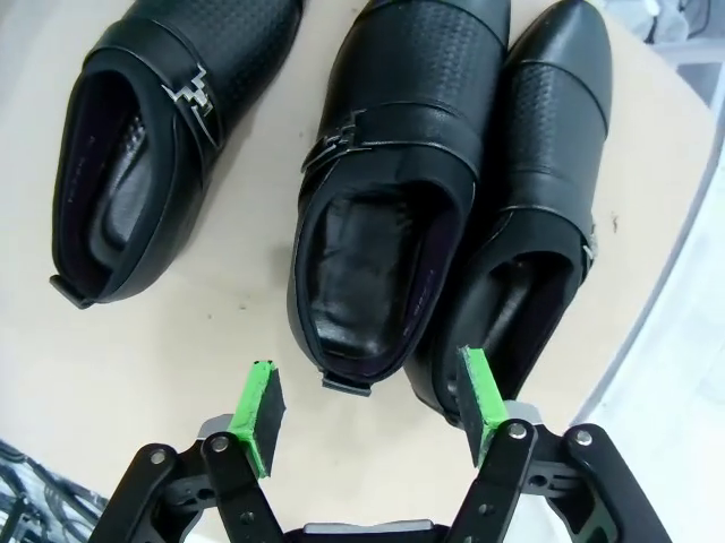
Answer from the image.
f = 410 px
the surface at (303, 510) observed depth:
353 mm
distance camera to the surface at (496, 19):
187 mm
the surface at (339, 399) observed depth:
307 mm
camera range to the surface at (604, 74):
199 mm
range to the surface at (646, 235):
272 mm
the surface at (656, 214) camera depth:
266 mm
